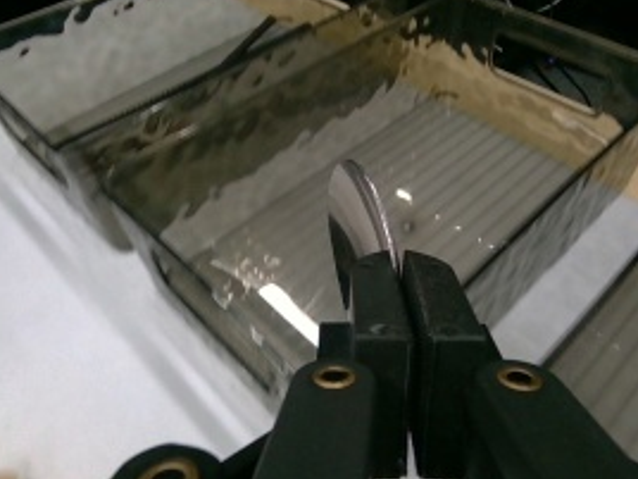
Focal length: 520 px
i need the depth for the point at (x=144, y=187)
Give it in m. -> roughly 0.254 m
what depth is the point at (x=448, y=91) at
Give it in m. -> roughly 0.382 m
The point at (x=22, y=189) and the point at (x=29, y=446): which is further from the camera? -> the point at (x=22, y=189)
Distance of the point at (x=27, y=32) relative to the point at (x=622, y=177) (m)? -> roughly 0.382 m
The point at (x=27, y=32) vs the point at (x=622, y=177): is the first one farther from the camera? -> yes
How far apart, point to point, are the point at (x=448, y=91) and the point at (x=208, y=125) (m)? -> roughly 0.199 m
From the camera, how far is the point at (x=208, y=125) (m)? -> roughly 0.264 m
